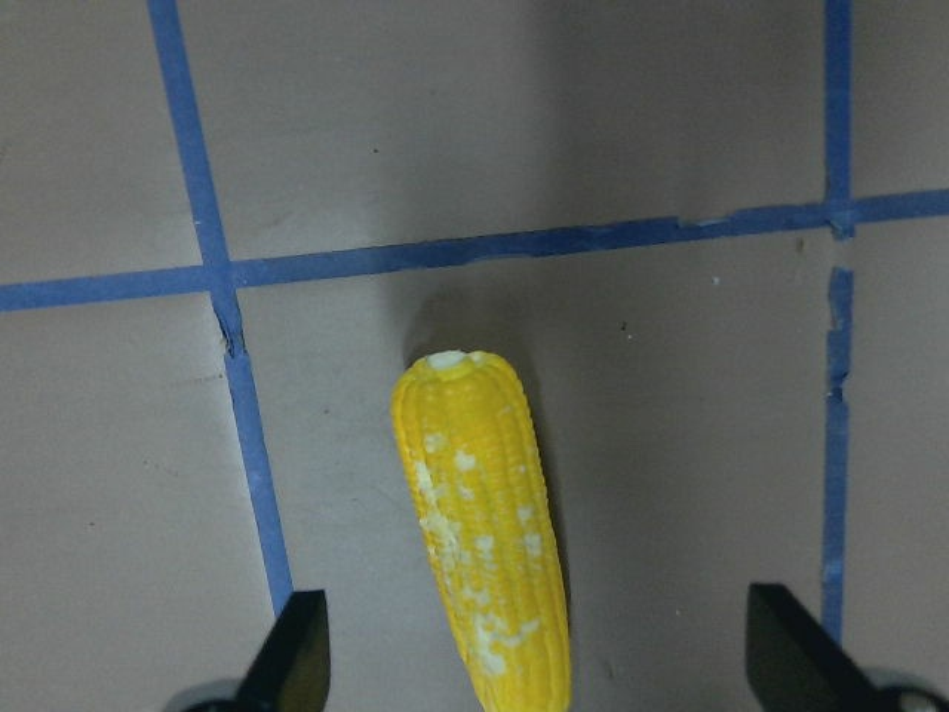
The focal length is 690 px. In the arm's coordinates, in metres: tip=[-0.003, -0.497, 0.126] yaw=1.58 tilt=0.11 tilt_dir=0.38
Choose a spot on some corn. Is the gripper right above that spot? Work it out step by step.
Corn: at (484, 533)
Spot straight below the gripper: (507, 481)
Offset right in the image ≈ -0.008 m
Offset up in the image ≈ -0.019 m
Image right, in the arm's axes = (cos(yaw), sin(yaw)) = (cos(1.58), sin(1.58)) = (-0.009, 1.000)
Image up, in the arm's axes = (-sin(yaw), cos(yaw)) = (-1.000, -0.009)
Move = offset right · image right + offset up · image up = -0.008 · (-0.009, 1.000) + (-0.019) · (-1.000, -0.009) = (0.019, -0.008) m
Goal = tip + move = (-0.003, -0.497) + (0.019, -0.008) = (0.016, -0.505) m
Distance to move = √(0.019² + (-0.008)²) = 0.021 m
Lined up (within 0.02 m)? 0.021 ≥ 0.02, so no
